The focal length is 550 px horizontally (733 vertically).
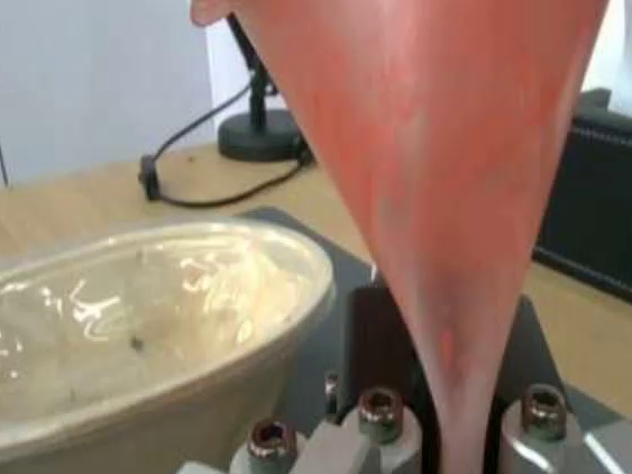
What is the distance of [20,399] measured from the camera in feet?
0.860

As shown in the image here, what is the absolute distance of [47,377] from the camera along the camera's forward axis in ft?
0.901

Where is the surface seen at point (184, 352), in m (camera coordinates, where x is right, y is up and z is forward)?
(-0.068, -0.045, 0.291)

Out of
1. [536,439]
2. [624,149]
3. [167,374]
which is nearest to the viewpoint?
[536,439]

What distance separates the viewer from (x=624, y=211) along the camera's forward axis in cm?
36.5

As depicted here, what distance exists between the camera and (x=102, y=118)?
1133 mm

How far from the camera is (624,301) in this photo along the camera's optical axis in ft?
1.231

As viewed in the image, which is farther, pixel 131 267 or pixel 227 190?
pixel 227 190

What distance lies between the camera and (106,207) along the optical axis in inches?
23.28

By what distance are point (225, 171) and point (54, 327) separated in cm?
41.3

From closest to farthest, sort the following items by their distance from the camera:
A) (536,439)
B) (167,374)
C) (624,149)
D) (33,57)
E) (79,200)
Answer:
(536,439) → (167,374) → (624,149) → (79,200) → (33,57)

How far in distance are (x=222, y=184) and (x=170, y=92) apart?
609mm

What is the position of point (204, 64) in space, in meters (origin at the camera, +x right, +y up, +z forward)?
(-0.236, 0.278, 1.228)

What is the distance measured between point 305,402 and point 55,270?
0.139 m

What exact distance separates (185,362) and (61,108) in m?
0.924

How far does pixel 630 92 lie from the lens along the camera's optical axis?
0.390 meters

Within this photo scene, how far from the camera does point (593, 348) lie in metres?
0.330

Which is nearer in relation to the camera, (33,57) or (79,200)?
(79,200)

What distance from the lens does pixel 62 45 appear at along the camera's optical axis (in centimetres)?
106.6

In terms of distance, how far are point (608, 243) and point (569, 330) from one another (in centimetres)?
7.1

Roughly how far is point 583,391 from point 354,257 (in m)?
0.215

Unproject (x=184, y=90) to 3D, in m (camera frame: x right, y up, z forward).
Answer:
(-0.275, 0.233, 1.213)
